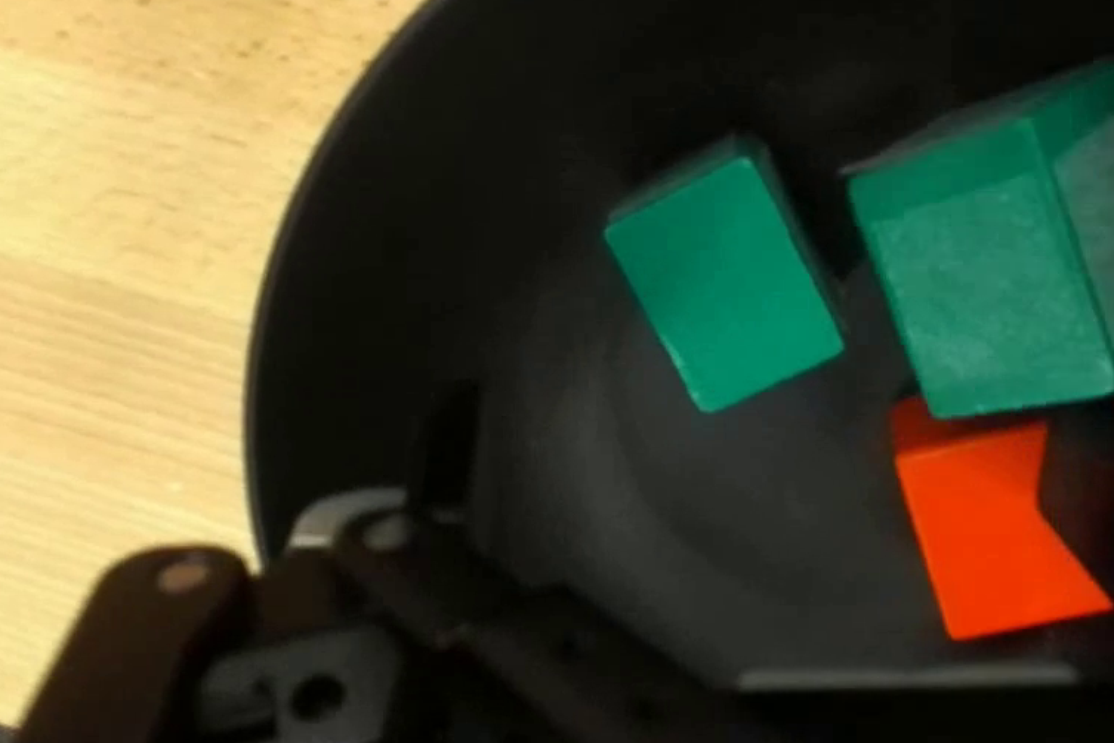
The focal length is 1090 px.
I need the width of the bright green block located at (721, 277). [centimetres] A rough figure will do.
3 centimetres
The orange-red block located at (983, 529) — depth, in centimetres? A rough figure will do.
Depth: 17 centimetres.
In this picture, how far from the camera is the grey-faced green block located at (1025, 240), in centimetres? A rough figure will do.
Roughly 14 centimetres.
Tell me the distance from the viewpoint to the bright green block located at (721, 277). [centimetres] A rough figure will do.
It's 17 centimetres away.
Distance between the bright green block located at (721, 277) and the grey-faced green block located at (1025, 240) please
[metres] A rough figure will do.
Roughly 0.05 metres in a straight line.
